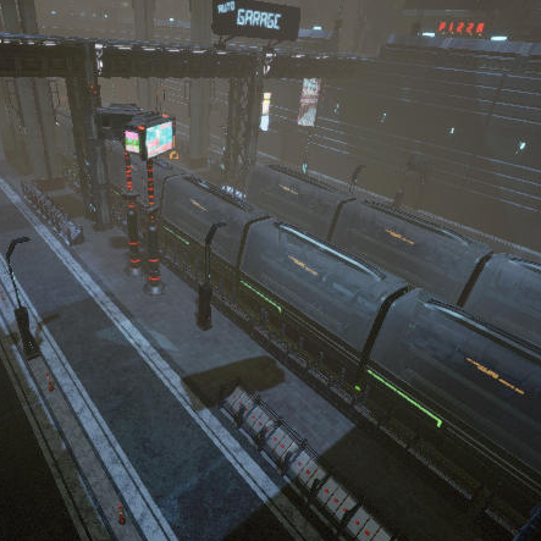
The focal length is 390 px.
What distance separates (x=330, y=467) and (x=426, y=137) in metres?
32.3

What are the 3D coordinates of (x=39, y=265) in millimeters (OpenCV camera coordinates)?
(-14253, -302, 22979)

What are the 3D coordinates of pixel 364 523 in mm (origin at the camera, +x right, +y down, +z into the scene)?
(2820, 7713, 12161)

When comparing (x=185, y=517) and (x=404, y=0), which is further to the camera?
(x=404, y=0)

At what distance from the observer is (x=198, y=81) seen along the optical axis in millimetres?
38216

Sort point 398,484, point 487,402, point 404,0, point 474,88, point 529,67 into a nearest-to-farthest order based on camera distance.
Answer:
point 398,484, point 487,402, point 529,67, point 474,88, point 404,0

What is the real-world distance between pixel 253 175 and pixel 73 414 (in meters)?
20.3

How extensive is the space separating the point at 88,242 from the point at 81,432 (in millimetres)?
15619

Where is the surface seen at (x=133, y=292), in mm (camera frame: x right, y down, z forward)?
(-7879, 1259, 21792)

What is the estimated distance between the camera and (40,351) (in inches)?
673

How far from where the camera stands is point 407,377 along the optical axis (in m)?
16.2

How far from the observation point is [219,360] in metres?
18.0

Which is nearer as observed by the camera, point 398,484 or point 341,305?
point 398,484

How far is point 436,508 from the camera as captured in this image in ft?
44.4

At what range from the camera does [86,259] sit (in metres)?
24.2

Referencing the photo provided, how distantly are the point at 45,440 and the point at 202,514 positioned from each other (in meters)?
6.30

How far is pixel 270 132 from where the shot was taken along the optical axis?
49.7 m

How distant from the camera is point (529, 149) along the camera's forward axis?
31553mm

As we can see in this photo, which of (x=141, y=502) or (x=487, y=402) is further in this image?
(x=487, y=402)

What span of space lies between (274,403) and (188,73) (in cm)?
2284

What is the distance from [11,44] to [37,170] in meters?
14.4

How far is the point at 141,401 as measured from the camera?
15.5 m

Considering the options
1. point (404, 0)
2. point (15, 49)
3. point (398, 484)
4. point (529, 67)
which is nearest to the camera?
point (398, 484)
